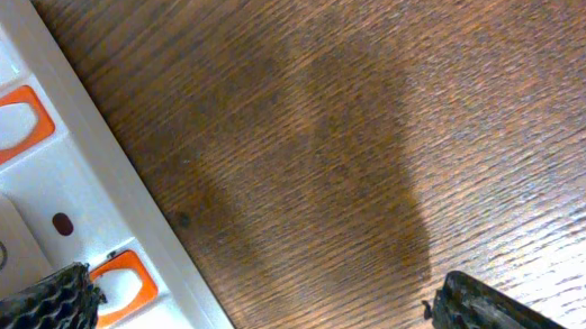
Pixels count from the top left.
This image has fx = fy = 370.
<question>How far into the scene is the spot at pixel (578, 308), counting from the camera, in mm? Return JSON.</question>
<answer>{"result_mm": 105}</answer>
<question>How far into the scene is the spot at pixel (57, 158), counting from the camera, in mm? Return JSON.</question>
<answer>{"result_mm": 95}</answer>
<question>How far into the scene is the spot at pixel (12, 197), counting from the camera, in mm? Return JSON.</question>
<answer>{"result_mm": 94}</answer>
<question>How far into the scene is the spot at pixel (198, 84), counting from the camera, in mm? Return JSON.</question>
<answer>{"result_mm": 111}</answer>
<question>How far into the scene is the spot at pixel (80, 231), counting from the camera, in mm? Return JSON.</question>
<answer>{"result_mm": 97}</answer>
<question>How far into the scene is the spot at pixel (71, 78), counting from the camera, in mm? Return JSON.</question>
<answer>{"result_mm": 107}</answer>
